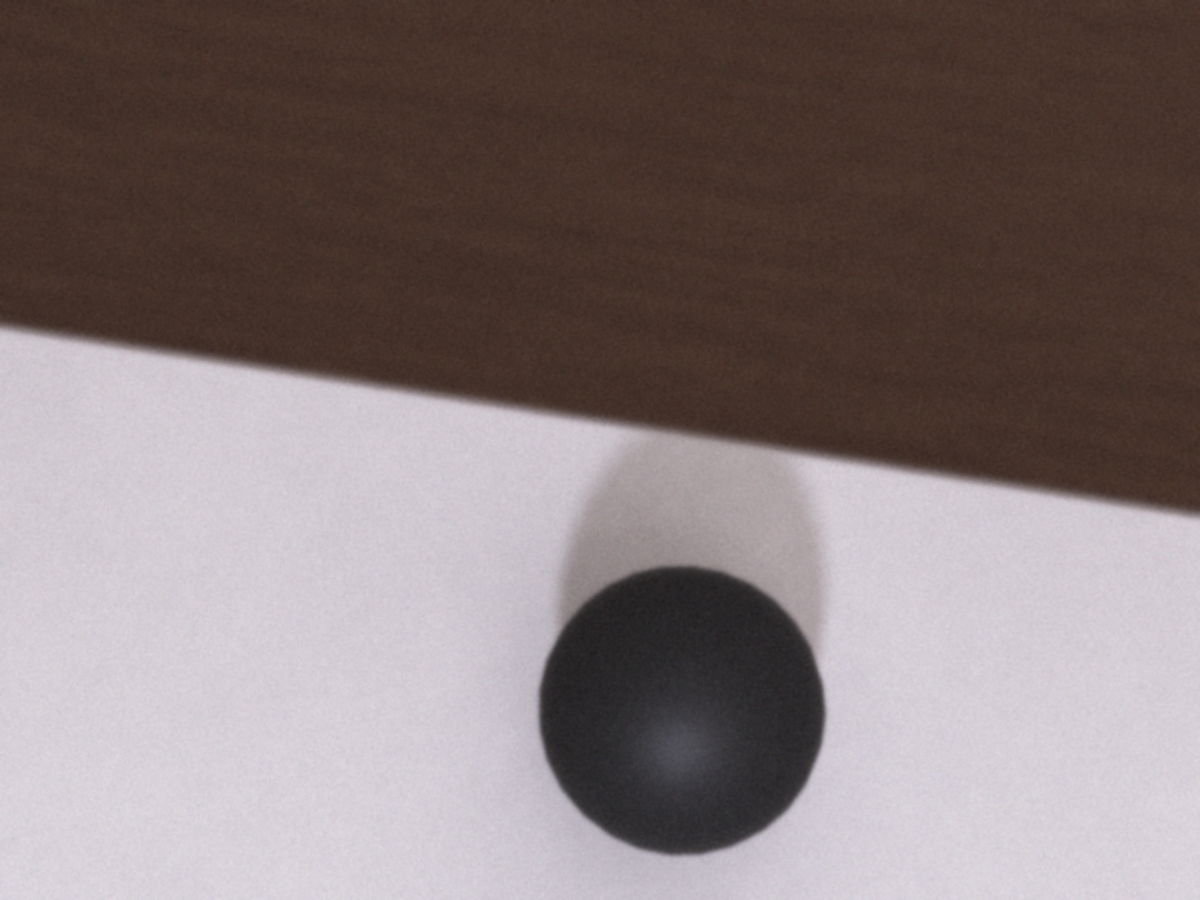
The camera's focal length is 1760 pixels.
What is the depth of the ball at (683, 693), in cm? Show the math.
Real span ≈ 3.8 cm
Opposite edges: (683, 566), (683, 855)
Apparent span = 855 − 566 = 289 px
Depth = focal length × real span / apparent span = 1760 × 3.8 / 289 = 23.1 cm
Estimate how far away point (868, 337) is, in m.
1.118
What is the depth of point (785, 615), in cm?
23.8
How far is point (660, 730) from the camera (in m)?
0.224
